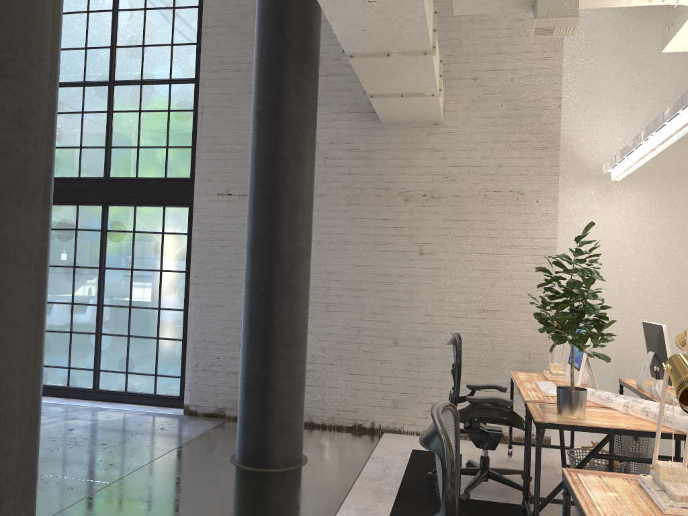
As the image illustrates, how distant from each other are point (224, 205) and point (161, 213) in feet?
3.10

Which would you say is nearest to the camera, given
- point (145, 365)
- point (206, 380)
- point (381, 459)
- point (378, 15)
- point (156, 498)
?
point (378, 15)

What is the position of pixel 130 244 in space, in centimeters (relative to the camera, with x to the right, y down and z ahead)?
(-241, -25, 671)

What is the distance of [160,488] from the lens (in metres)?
4.00

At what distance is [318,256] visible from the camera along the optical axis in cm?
593

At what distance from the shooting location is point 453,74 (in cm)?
572

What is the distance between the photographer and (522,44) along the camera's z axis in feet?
18.3

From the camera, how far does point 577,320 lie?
10.8 feet

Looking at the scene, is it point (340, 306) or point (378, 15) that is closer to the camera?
point (378, 15)

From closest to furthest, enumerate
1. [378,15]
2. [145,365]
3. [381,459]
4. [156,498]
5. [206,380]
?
[378,15], [156,498], [381,459], [206,380], [145,365]

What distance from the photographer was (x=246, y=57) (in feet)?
20.2

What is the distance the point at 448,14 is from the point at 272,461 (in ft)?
14.4

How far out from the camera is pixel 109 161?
6.79 metres

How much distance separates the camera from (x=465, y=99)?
224 inches

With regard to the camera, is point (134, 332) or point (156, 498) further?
point (134, 332)

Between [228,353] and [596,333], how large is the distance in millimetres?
3887

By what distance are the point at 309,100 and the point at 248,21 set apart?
2072mm

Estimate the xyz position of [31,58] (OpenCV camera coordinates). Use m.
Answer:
(-0.89, -0.60, 1.70)

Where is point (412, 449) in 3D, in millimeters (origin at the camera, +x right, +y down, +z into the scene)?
(595, 1588, 5199)

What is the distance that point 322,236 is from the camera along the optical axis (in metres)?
5.93

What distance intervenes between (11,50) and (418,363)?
4618 mm

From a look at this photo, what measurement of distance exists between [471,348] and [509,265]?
85 cm
